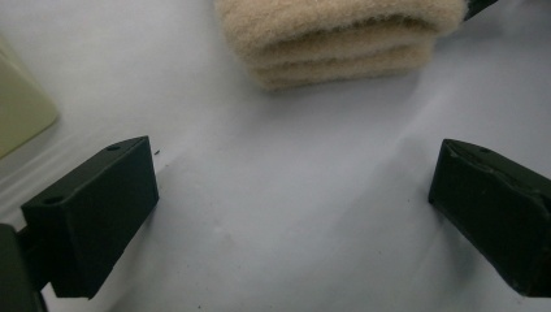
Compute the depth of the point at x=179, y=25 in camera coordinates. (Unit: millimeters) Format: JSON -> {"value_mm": 129}
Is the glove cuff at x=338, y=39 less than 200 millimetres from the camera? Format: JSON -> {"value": true}
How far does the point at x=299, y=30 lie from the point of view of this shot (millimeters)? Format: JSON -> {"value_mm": 81}
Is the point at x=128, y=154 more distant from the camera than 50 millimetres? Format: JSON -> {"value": true}
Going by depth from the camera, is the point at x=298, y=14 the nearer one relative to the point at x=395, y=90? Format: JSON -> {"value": true}
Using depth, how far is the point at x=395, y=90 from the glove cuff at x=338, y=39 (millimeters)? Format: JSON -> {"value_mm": 41}
